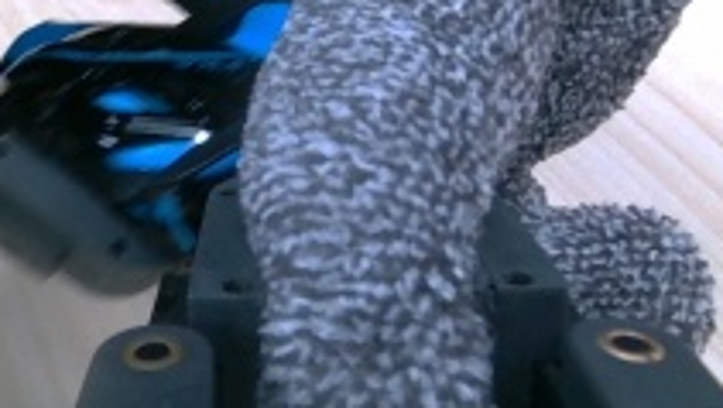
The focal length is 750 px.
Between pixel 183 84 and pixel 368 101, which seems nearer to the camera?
pixel 368 101

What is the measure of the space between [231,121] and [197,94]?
1.3 centimetres

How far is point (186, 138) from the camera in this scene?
14.0 centimetres

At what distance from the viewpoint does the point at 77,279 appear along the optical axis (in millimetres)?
135

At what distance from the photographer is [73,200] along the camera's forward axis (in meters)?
0.127

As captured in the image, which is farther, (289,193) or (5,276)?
(5,276)

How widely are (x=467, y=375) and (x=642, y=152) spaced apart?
20.0 cm

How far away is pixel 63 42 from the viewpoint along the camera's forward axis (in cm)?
15.9

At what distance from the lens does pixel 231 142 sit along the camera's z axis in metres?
0.134

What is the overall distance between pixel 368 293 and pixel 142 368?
21 millimetres

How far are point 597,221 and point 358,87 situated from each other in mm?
47

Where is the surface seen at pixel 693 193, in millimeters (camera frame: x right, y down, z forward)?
(101, -3, 240)

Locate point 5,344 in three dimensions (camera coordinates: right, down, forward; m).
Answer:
(-0.115, 0.045, 0.230)

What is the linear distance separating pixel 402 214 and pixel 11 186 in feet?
0.268

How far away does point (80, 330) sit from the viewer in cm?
23.1

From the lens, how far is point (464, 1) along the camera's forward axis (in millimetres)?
84

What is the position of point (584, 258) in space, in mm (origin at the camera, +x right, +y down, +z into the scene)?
(30, 7, 104)

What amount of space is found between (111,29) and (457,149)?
111mm

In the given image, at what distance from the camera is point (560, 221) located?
4.30 inches

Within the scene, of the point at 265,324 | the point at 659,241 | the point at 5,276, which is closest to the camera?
the point at 265,324

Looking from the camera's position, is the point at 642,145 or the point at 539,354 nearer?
the point at 539,354

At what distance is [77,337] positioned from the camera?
0.229 m

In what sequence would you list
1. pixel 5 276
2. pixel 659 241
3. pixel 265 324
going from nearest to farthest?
1. pixel 265 324
2. pixel 659 241
3. pixel 5 276
